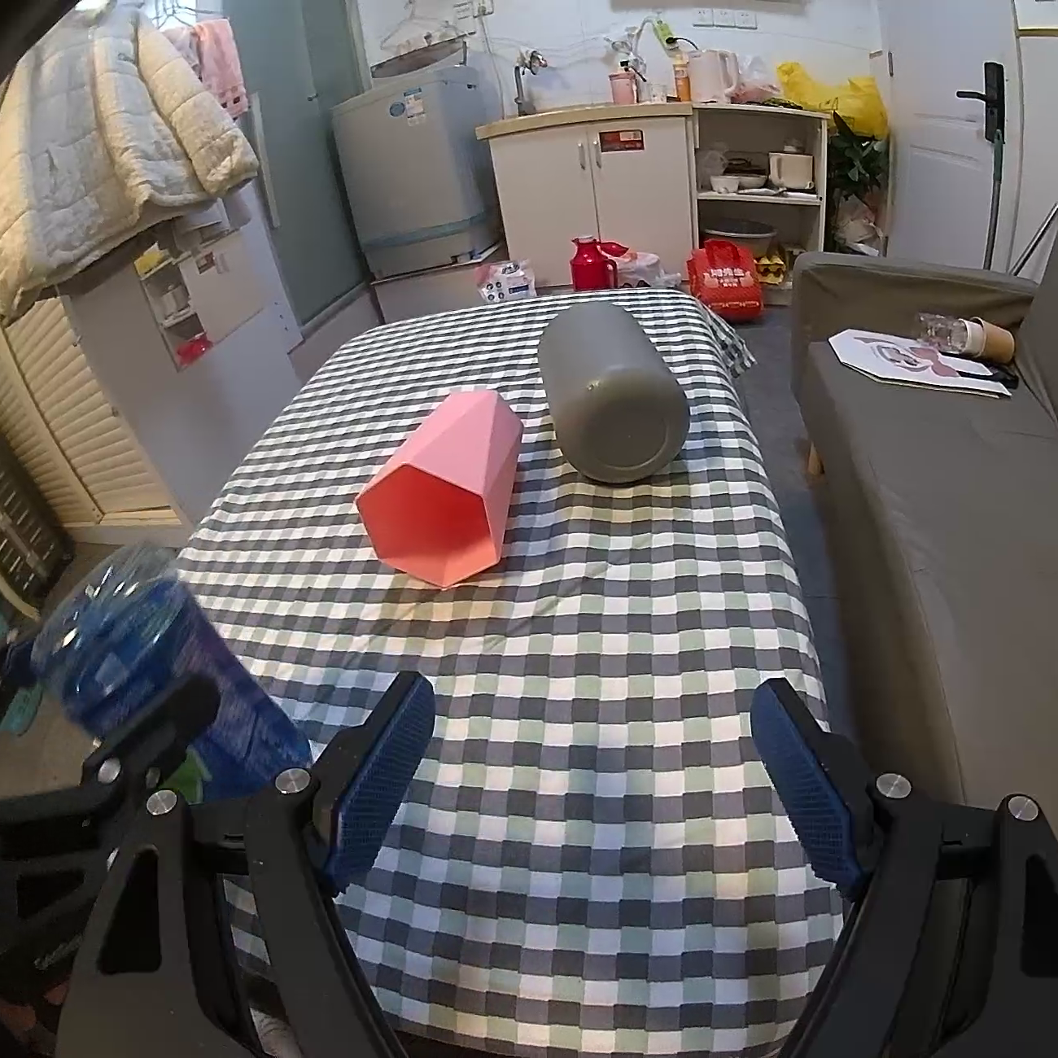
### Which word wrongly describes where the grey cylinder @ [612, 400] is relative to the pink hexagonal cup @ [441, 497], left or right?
left

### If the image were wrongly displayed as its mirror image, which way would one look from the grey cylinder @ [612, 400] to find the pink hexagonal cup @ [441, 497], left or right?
right

